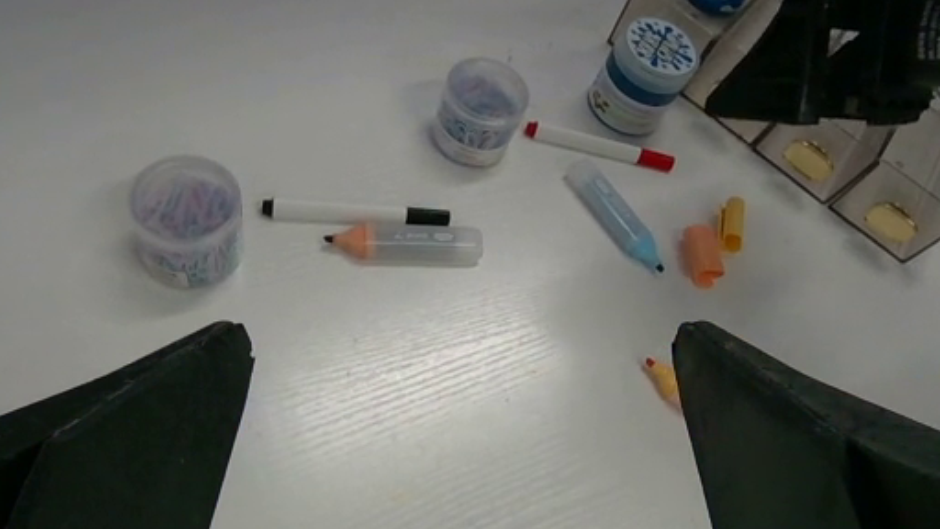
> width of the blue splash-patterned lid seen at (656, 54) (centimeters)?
About 5.8 cm, judging by the image.
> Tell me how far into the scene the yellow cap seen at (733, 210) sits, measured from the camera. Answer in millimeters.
Roughly 546 mm.
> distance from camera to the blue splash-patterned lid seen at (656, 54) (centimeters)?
Maybe 53.3 cm.
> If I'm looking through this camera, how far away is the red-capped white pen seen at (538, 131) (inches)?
Close to 21.6 in.
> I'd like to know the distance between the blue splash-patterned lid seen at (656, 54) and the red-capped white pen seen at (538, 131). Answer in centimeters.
It comes to 10.4 cm.
